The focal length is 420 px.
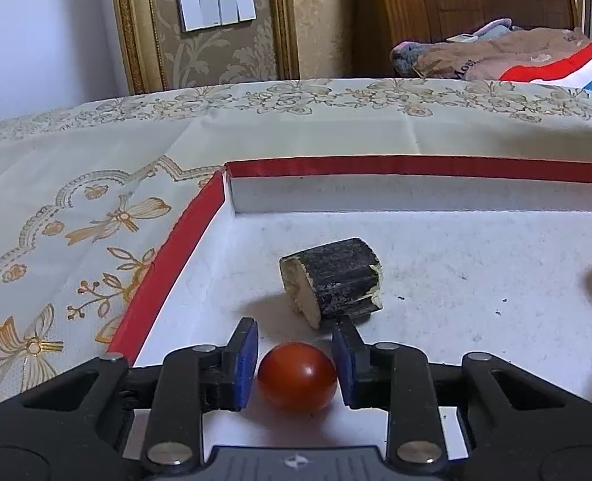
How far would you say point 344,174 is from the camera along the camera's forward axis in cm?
24.6

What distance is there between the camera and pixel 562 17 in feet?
5.649

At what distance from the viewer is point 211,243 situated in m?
0.225

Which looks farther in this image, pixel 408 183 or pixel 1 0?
pixel 1 0

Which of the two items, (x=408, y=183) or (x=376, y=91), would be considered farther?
(x=376, y=91)

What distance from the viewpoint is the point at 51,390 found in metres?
0.077

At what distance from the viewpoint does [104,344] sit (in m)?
0.184

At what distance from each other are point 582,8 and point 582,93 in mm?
2657

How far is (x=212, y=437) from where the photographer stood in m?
0.143

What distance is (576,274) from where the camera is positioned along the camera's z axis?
0.193 meters

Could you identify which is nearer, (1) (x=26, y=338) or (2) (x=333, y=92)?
(1) (x=26, y=338)

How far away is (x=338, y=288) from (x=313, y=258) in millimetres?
18

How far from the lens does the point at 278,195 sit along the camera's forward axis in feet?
0.828

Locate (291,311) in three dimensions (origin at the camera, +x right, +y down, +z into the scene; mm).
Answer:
(-2, 33, 194)

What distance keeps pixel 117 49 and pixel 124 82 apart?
0.071 m

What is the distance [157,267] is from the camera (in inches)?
6.96

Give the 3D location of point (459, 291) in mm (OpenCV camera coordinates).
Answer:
(79, 25, 195)

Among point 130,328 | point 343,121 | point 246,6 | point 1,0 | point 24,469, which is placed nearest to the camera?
point 24,469

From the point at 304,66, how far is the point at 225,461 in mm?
1091

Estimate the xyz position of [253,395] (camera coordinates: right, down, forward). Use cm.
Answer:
(-1.6, 6.0, 15.6)

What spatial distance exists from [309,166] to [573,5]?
8.642 ft

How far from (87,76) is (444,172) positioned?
2.682 ft

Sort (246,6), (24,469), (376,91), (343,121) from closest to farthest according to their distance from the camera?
1. (24,469)
2. (343,121)
3. (376,91)
4. (246,6)
